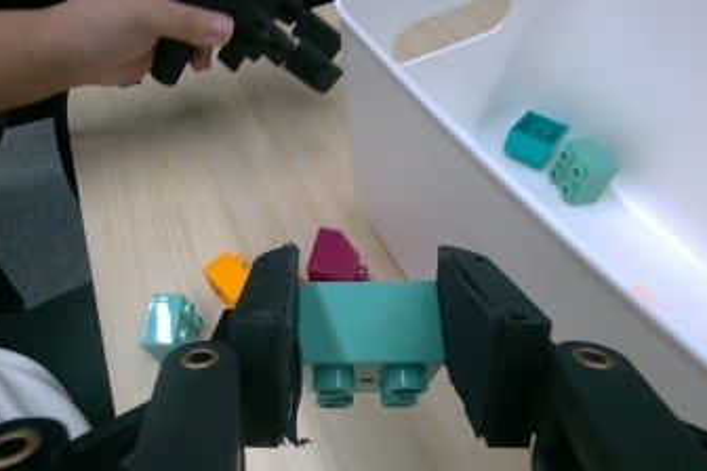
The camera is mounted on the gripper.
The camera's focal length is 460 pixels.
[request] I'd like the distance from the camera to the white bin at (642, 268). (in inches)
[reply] Approximately 11 in.
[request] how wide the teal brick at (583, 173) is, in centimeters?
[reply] Approximately 4 cm.
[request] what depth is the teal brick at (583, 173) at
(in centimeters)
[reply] Approximately 29 cm.
